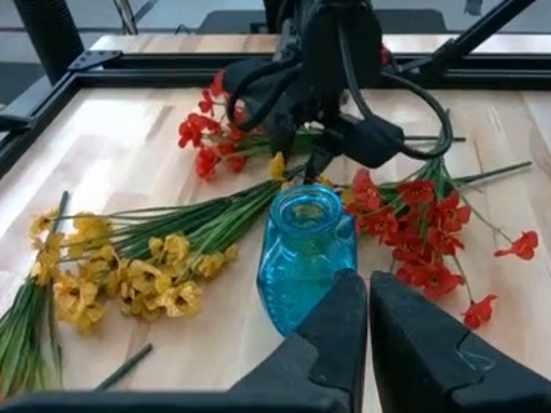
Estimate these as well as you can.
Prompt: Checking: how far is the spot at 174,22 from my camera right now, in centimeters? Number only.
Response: 302.3

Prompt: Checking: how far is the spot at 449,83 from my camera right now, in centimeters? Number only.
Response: 63.8

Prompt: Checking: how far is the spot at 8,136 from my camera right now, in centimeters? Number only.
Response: 61.7

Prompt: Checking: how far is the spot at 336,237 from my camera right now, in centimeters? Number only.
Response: 31.1

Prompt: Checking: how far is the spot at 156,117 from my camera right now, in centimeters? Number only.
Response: 65.0

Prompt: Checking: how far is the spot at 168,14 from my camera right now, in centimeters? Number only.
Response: 312.7

